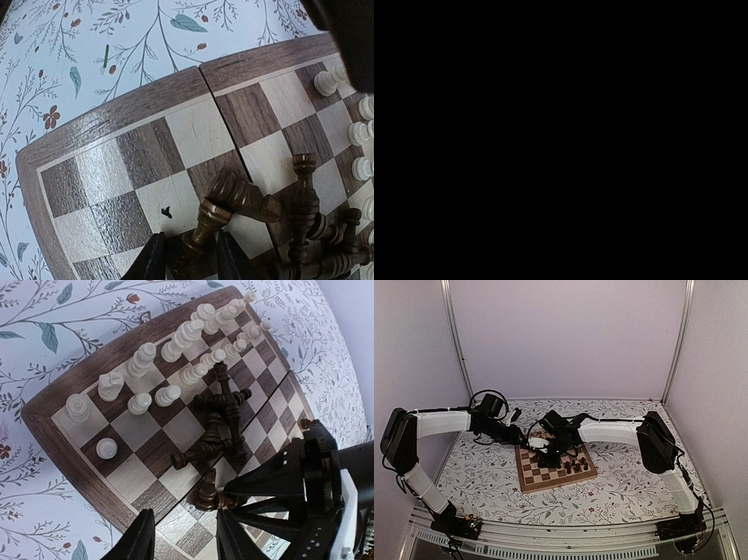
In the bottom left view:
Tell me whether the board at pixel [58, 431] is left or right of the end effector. left
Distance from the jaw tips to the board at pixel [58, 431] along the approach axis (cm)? 4.8 cm
